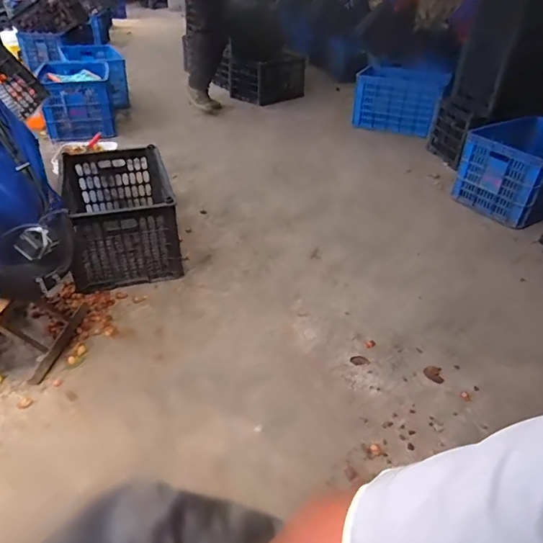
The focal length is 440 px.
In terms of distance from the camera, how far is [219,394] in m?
1.138

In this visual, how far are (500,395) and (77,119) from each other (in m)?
2.548

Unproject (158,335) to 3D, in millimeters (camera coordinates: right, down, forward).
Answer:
(-327, 184, 1278)

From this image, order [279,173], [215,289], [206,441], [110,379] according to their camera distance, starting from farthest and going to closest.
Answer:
[279,173], [215,289], [110,379], [206,441]

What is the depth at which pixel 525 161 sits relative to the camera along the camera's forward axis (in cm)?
179.3

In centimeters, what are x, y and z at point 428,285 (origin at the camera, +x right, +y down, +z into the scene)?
(56.6, 5.1, 159.6)

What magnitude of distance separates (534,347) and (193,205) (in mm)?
1382

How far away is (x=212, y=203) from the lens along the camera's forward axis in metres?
1.953

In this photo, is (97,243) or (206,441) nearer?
(206,441)

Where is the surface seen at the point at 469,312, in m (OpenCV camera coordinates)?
(0.645, 0.133, 1.447)

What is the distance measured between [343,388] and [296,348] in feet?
0.598

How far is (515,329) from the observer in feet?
4.573

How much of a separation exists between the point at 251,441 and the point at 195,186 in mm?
1344

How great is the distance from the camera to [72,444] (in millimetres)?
988

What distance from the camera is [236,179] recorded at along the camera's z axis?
213.6 cm

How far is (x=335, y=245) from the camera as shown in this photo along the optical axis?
1.724 meters

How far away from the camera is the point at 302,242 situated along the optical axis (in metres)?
1.829

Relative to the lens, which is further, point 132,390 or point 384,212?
point 384,212

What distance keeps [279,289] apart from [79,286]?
0.651 meters

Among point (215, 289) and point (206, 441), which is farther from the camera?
point (215, 289)

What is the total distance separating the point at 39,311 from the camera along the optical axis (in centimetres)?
133.3

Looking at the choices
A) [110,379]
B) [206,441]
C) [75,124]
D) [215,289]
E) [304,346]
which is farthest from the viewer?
[75,124]

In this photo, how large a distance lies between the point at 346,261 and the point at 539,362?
71.8 cm
